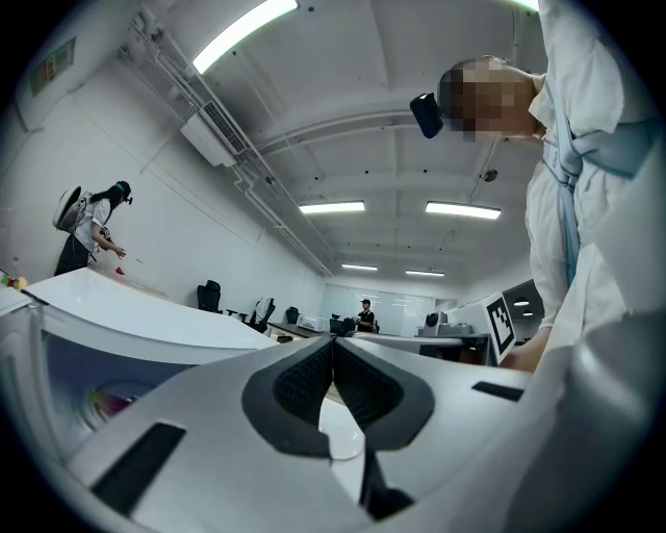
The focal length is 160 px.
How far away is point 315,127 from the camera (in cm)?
167.5

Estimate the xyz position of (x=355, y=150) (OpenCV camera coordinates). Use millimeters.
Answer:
(369, -1836, 2214)

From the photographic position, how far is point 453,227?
10.789ft

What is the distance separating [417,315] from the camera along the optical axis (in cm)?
485.0

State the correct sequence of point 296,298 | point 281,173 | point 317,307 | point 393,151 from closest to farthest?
point 393,151 < point 281,173 < point 296,298 < point 317,307

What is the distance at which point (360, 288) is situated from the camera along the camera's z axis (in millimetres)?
5725

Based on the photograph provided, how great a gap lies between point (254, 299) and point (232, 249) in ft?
4.17

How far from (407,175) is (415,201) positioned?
27.99 inches

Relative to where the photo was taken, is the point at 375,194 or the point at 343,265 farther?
the point at 343,265

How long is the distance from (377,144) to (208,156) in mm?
2612

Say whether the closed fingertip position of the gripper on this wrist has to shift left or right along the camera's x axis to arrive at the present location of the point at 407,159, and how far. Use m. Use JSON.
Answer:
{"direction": "right", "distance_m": 1.202}

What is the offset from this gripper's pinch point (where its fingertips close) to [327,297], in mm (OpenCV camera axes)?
(-215, 1253, 5858)

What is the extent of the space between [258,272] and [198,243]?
1513mm

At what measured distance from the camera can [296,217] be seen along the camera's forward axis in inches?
161.67

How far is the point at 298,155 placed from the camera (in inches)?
97.25

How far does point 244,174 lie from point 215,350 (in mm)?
2868

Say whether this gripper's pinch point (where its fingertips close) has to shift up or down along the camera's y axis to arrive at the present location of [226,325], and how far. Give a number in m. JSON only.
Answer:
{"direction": "down", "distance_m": 0.095}

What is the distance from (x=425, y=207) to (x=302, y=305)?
471.0 centimetres

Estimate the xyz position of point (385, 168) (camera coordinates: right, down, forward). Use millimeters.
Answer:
(918, -1658, 2410)

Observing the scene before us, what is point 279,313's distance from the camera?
13.863ft

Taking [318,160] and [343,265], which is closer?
[318,160]

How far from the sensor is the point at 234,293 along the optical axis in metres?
2.88

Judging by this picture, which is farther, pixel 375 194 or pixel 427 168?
pixel 375 194

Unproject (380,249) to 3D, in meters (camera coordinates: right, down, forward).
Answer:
(1.628, -0.483, 5.217)

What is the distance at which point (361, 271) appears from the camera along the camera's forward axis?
5.91 metres

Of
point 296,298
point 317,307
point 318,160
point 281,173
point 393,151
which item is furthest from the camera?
point 317,307

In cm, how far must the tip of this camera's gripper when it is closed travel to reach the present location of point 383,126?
242.1
